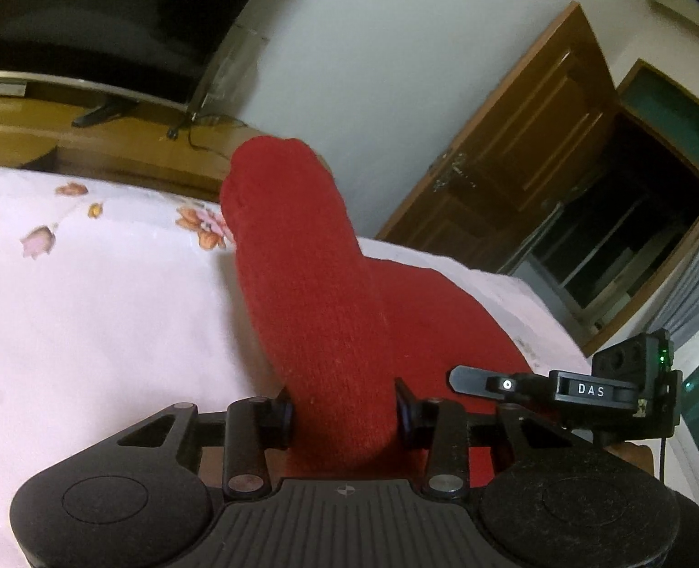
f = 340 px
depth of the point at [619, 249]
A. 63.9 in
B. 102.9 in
B

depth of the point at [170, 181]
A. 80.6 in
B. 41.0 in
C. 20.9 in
C

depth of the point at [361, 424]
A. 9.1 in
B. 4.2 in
B

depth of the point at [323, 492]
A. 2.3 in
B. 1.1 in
A

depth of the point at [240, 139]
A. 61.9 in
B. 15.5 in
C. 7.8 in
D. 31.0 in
D

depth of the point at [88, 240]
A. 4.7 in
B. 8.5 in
B

